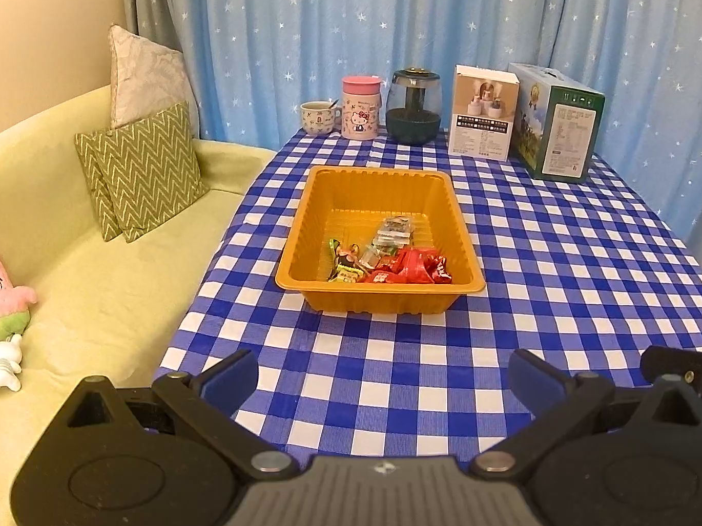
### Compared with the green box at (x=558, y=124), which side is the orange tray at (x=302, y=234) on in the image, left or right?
left

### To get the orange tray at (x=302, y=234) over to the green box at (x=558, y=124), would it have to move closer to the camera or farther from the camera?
farther

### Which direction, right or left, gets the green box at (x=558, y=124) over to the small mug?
left

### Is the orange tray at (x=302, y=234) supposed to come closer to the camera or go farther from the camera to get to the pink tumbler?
farther

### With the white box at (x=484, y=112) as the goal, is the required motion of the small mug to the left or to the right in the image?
right

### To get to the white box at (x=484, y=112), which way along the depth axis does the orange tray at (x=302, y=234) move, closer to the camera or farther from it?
farther

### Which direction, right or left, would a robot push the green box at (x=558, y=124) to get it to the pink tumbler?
left

